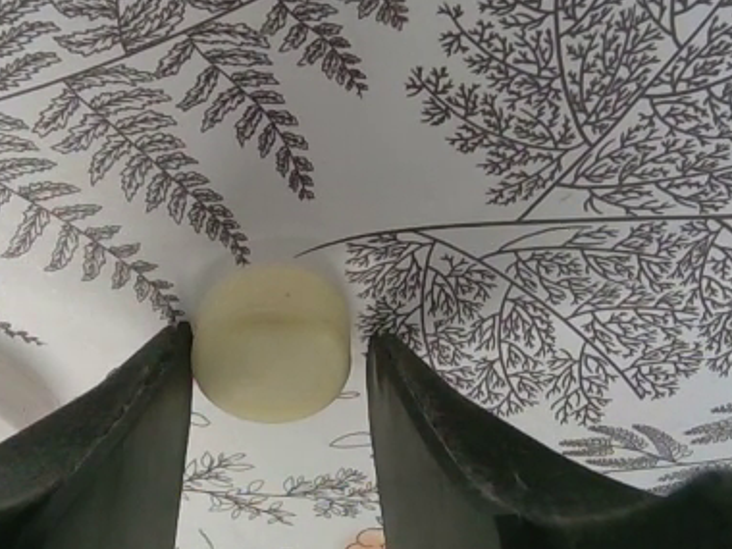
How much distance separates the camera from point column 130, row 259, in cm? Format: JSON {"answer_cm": 13.6}
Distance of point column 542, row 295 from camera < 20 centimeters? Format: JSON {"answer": true}
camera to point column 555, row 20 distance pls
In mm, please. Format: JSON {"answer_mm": 116}
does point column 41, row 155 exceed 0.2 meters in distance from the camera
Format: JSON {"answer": false}
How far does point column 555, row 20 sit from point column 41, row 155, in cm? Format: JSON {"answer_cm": 8.5}
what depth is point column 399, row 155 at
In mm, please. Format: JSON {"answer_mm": 127}
